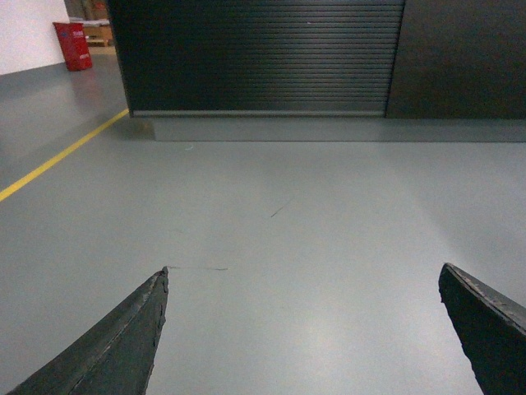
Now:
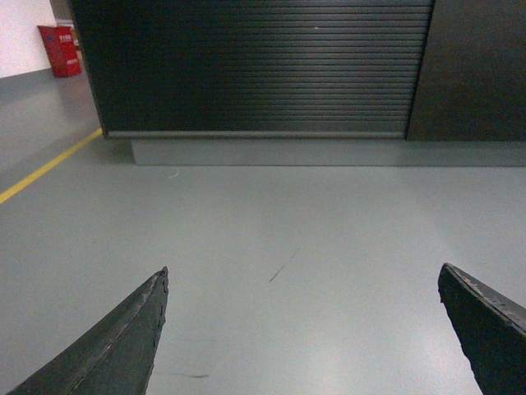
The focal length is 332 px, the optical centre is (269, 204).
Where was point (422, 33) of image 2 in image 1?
[395, 27]
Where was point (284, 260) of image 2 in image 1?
[284, 206]
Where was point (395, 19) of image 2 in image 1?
[374, 15]
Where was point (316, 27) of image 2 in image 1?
[308, 22]
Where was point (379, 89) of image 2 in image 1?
[362, 74]
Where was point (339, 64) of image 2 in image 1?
[328, 53]
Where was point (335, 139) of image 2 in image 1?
[326, 117]
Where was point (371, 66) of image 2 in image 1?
[354, 54]
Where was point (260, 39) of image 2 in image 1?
[263, 32]
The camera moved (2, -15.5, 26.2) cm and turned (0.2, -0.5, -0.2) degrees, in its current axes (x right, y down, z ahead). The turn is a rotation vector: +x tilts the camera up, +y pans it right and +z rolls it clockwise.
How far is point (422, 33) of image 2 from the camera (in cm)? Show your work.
Match in image 1: (395, 27)
Lens distortion: small
With the camera's turn undone = (395, 27) rotated by (-0.2, 0.5, 0.2) degrees = (399, 28)
Disparity in x = 399 − 422 = -23 px
Pixels from centre = 399 − 269 = 130 px
Depth = (focal length × move right − pixels from centre × move ahead) / disparity = (332 × 2 − 130 × 26.2) / (-23) = (664 − 3406) / (-23) = -2742 / (-23) = 119.2 cm
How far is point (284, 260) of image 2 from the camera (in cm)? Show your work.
Match in image 1: (284, 206)
Lens distortion: small
With the camera's turn undone = (284, 206) rotated by (-0.2, 0.5, 0.2) degrees = (287, 207)
Disparity in y = 207 − 260 = -53 px
Pixels from centre = 207 − 204 = 3 px
Depth = (focal length × move down − pixels from centre × move ahead) / disparity = (332 × (-15.5) − 3 × 26.2) / (-53) = (-5146 − 78.6) / (-53) = -5224.6 / (-53) = 98.6 cm
